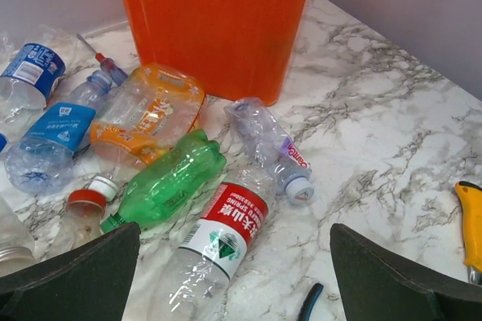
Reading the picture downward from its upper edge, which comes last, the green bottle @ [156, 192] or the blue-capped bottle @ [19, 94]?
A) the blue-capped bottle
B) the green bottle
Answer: B
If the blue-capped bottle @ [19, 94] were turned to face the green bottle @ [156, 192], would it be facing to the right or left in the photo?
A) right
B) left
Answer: A
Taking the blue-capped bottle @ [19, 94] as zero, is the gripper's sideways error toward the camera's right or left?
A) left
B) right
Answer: B
